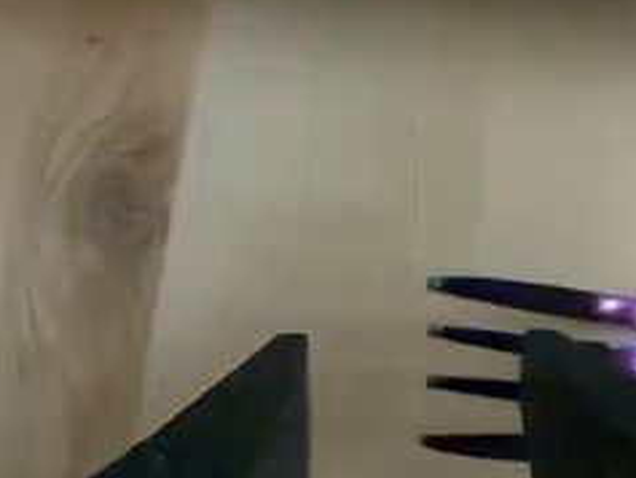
Let me know the depth of point <17, 114>. Measure in millimetres. Digits only.

119

Roughly how far is point <242, 65> from point <46, 406> in the actual scene, in millimetres? Digits only.

54

What distance separates point <242, 65> from the camera, in millimetres? Digits only.

126

Roughly how far is point <229, 205> from point <17, 114> in the actual scene, in millimetres? Digits only.

31

